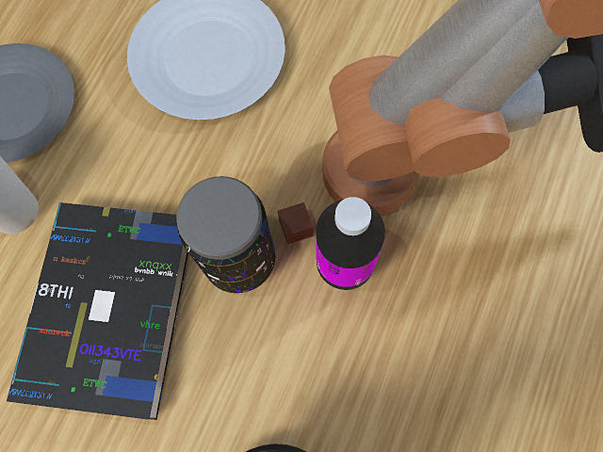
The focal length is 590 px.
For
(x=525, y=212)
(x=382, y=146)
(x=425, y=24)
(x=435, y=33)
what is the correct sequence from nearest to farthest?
(x=435, y=33) < (x=382, y=146) < (x=525, y=212) < (x=425, y=24)

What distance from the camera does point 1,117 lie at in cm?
69.7

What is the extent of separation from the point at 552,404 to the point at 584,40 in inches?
13.50

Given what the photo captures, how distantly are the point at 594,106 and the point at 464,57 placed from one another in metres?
0.15

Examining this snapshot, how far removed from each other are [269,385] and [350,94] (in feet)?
0.97

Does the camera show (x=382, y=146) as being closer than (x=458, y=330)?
Yes

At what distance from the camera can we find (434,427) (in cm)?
57.6

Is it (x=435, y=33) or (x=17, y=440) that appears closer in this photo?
(x=435, y=33)

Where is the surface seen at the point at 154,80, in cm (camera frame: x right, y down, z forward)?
(-17.5, -17.3, 69.8)

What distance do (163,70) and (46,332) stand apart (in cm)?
33.1

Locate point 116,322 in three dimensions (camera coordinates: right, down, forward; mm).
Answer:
(-185, 97, 589)

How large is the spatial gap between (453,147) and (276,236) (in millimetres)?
240

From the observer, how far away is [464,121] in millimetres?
458

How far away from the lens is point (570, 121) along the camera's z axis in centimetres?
67.9

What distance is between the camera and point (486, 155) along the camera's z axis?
1.638ft

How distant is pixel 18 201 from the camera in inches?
23.94

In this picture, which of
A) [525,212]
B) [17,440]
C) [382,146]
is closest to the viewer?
[382,146]

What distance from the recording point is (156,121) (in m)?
0.69

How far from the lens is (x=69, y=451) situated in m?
0.58

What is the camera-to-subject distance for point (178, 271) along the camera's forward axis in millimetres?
614

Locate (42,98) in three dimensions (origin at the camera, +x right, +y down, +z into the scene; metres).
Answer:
(-0.309, -0.152, 0.704)

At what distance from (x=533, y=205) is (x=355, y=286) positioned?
219mm

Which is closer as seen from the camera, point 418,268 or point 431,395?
point 431,395
